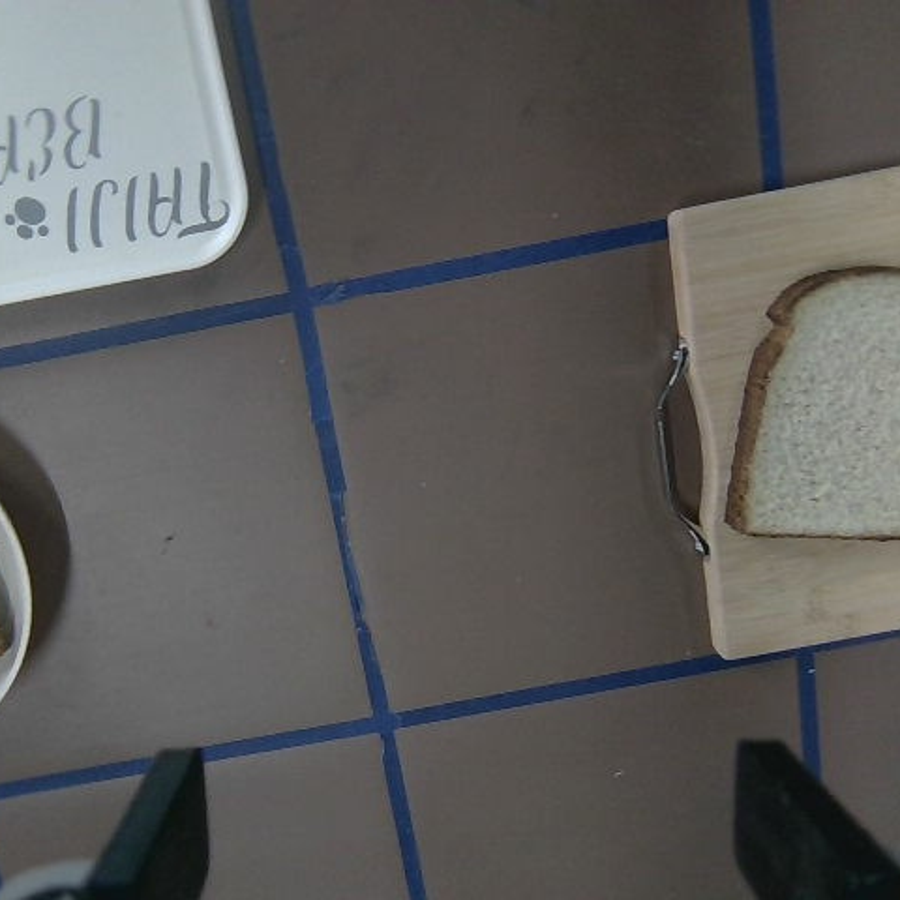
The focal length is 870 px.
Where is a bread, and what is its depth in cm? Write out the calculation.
Location: (859, 370)
Opposite edges: (833, 535), (875, 267)
Span in pixels = √((875 - 833)² + (535 - 267)²) = 271 px
True span ≈ 13.4 cm
Distance = focal length × true span / span in pixels = 870 × 13.4 / 271 = 43.0 cm
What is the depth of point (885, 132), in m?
0.418
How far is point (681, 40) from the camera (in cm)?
40.6
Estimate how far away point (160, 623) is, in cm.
47.4
